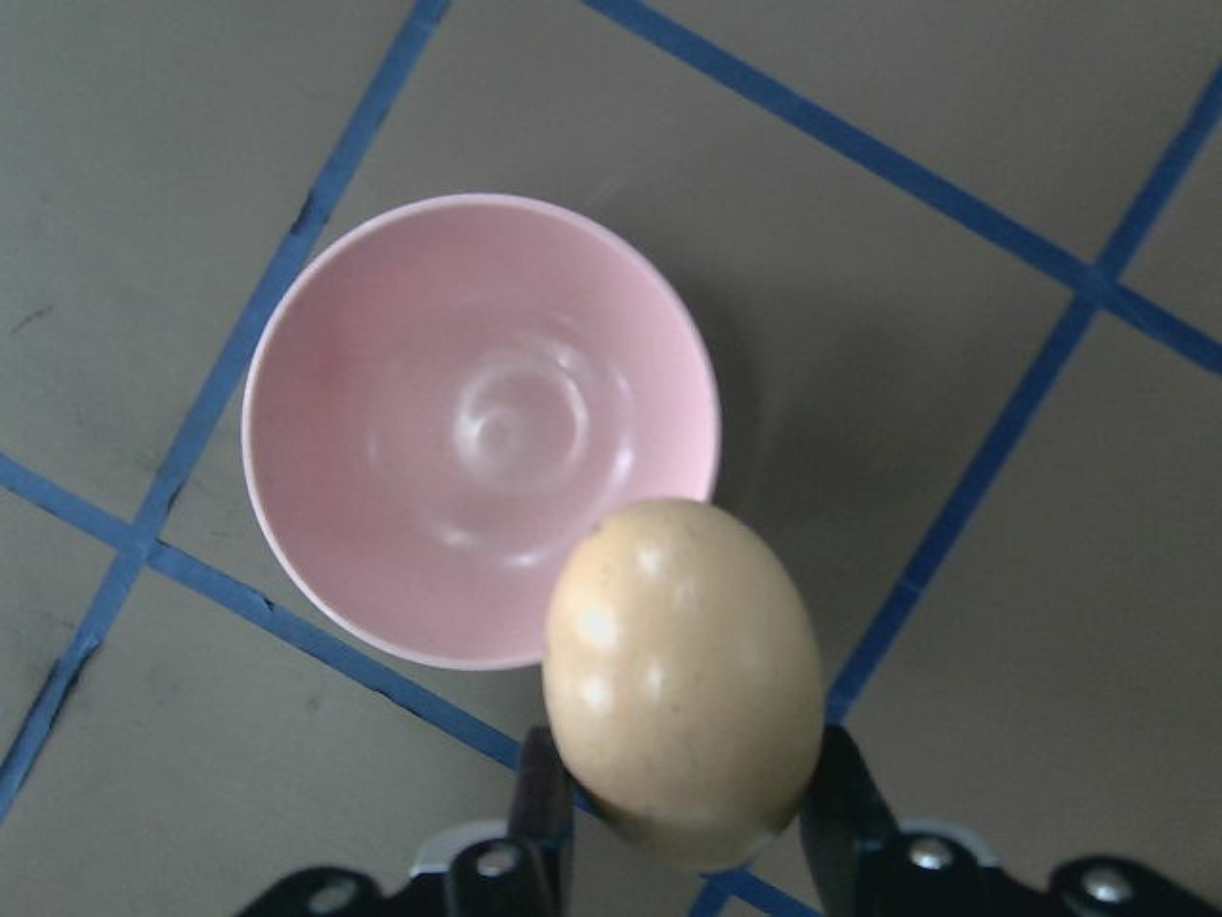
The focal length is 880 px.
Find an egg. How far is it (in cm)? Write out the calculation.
Position in the image: (680, 658)
Endpoints: (682, 501), (682, 868)
Apparent size = 868 - 501 = 367 px
Real size ≈ 5.5 cm
Distance = focal length · real size / apparent size = 880 · 5.5 / 367 = 13.2 cm
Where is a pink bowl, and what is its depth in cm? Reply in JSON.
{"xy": [482, 377], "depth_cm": 28.6}
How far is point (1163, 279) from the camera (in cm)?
28.3
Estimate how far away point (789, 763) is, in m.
0.13
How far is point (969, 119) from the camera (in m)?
0.28
